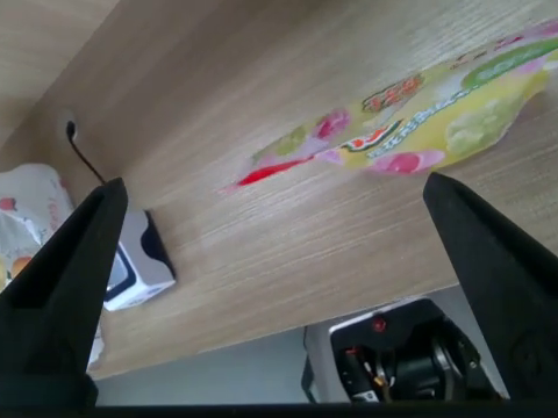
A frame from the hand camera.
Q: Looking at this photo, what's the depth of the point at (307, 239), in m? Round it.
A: 0.40 meters
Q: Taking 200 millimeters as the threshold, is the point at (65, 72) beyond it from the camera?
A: yes
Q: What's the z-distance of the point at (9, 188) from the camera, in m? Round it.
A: 0.52 meters
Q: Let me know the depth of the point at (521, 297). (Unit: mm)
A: 80 millimeters
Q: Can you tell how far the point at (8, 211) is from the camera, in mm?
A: 496 millimeters
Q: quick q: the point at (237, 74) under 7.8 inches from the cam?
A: no
